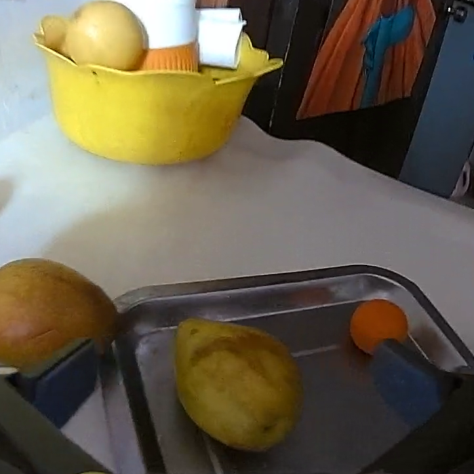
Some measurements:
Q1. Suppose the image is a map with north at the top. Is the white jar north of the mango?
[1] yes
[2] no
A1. 1

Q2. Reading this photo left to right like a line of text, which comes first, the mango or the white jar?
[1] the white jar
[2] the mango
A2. 1

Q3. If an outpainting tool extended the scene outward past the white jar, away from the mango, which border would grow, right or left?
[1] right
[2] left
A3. 2

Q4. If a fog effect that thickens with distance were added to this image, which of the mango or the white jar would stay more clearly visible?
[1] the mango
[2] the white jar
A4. 1

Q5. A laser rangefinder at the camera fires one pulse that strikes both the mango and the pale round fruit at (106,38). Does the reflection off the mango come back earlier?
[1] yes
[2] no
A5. 1

